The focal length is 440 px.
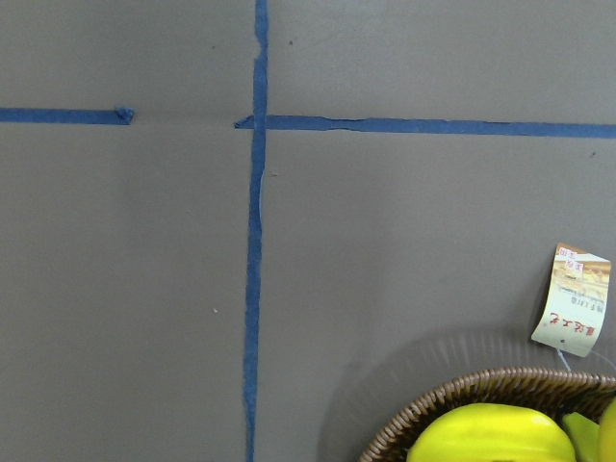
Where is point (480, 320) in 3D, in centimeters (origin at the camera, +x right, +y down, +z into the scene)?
(12.2, 6.4, 31.7)

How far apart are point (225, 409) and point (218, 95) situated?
220 mm

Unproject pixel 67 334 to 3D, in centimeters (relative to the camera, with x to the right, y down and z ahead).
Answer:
(-16.6, 7.2, 30.6)

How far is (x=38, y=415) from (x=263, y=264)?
185mm

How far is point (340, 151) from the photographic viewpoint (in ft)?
1.040

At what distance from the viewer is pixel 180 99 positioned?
1.029ft

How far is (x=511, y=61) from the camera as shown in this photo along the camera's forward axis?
1.062ft

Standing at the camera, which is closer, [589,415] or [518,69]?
[589,415]

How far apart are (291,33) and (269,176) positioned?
104 millimetres

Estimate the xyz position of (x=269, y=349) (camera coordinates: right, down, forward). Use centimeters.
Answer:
(-2.8, 8.4, 31.1)

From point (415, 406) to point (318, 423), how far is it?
0.077m

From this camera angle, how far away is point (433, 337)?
31.5 cm

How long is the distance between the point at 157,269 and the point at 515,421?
0.817ft

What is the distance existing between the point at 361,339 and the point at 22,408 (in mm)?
238

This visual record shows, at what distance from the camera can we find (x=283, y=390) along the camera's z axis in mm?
310

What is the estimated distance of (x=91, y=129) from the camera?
311 millimetres

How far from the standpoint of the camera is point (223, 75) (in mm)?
315

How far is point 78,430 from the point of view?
305mm

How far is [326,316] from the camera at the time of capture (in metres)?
0.313
